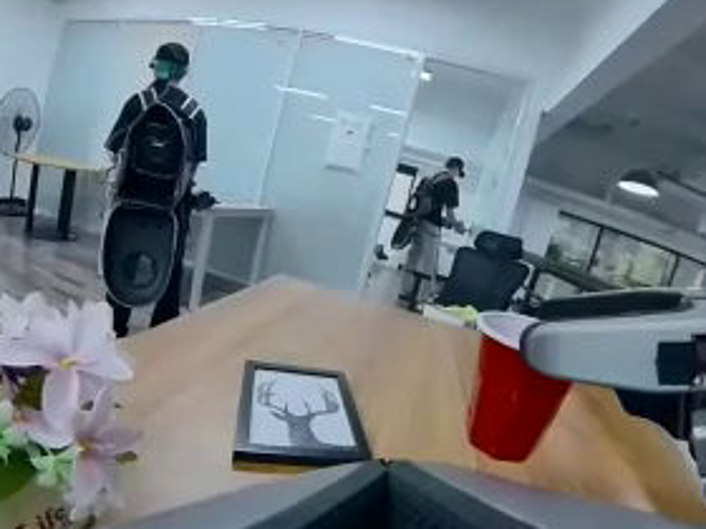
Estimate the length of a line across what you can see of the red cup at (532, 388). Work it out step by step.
Physical size: about 5.3 cm
Edge pixels: (477, 382), (565, 392)
Size in pixels = sqrt((565 - 477)^2 + (392 - 382)^2) = 89 px
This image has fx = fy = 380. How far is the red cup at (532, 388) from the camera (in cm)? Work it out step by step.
Depth = focal length * physical size / size in pixels = 380 * 5.3 / 89 = 22.6 cm
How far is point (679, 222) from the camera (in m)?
4.948
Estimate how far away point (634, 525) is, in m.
0.064
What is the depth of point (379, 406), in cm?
54.5
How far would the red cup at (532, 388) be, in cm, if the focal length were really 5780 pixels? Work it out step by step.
Depth = focal length * physical size / size in pixels = 5780 * 5.3 / 89 = 344.2 cm
